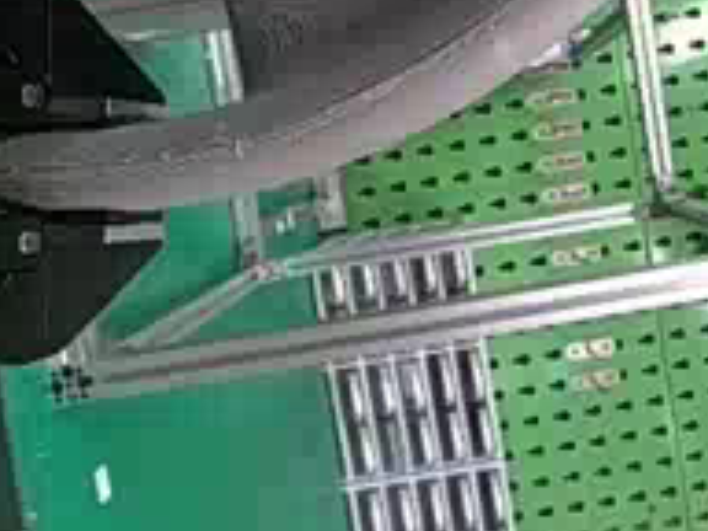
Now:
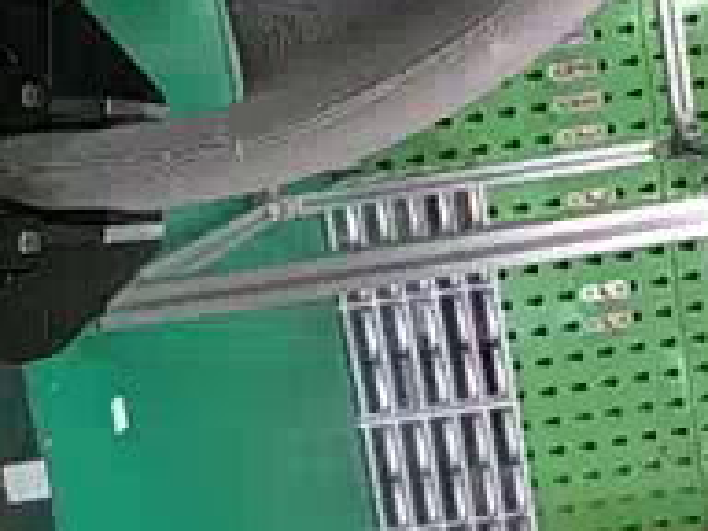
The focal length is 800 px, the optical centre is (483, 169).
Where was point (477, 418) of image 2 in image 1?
[464, 480]
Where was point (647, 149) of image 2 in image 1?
[628, 211]
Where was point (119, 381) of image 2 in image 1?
[104, 451]
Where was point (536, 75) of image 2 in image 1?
[520, 135]
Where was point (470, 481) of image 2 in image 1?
out of view
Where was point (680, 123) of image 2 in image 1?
[660, 185]
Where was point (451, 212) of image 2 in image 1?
[438, 275]
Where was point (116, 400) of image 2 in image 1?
[100, 469]
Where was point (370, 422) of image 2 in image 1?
[356, 484]
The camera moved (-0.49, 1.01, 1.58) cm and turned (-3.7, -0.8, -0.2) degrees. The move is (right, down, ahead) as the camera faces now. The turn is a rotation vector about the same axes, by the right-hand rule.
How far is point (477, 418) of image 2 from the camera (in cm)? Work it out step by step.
In image 1: (464, 480)
Lens distortion: small
With the camera's turn undone = (464, 480) rotated by (3.7, 0.8, 0.2) degrees = (475, 422)
Shift in y = 422 - 418 = 4 px, too small to triangulate
Estimated depth: about 111.4 cm
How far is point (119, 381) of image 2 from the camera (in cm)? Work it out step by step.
In image 1: (104, 451)
Lens distortion: small
With the camera's turn undone = (104, 451) rotated by (3.7, 0.8, 0.2) degrees = (124, 391)
Shift in y = 391 - 381 = 10 px
Pixels from centre = 391 - 169 = 222 px
Depth = (focal length * move down - pixels from centre * move ahead) / shift = (800 * 1.01 - 222 * 1.58) / 10 = (808 - 350.76) / 10 = 457.24 / 10 = 45.7 cm
